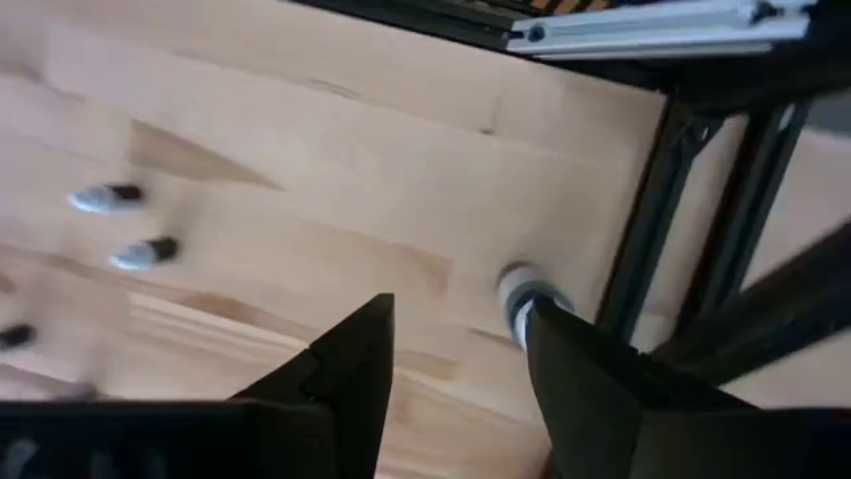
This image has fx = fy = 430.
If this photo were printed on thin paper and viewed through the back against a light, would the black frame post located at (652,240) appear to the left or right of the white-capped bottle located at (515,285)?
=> Left.
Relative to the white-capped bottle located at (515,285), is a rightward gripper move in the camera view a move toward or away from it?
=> Toward.
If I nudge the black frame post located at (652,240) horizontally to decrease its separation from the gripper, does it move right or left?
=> Left.
